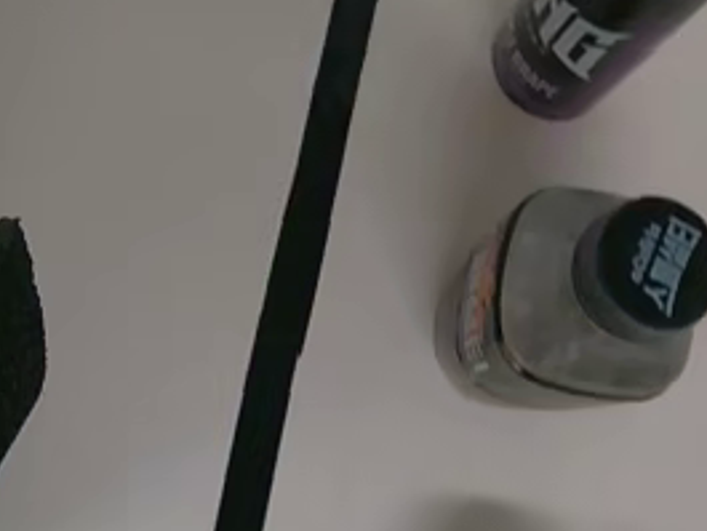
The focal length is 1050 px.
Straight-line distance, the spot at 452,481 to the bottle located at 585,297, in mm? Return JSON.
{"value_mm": 161}
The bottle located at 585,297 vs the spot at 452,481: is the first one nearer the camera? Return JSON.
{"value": true}
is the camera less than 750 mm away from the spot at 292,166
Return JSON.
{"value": true}
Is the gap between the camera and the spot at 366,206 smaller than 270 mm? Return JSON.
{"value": false}
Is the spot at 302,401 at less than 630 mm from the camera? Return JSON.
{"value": true}
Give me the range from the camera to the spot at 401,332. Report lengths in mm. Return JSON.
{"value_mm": 441}
